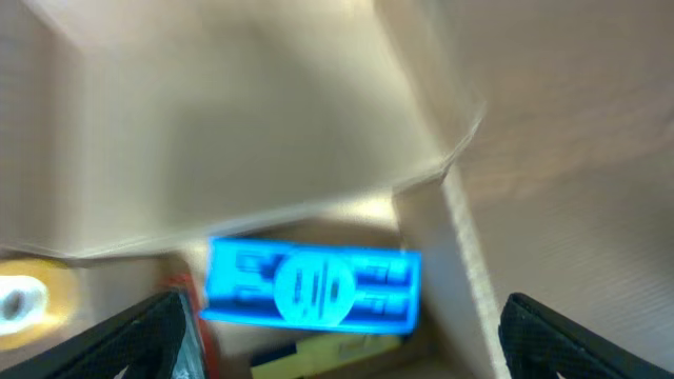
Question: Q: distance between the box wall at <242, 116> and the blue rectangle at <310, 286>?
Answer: 14.8 centimeters.

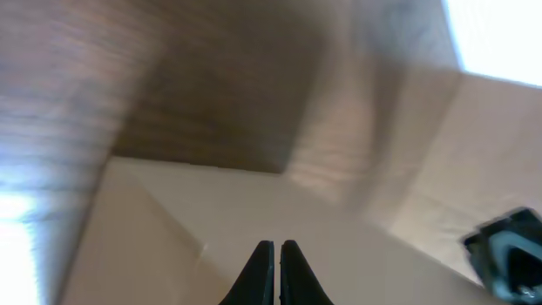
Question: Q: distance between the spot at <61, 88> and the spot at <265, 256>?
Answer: 13.5 centimeters.

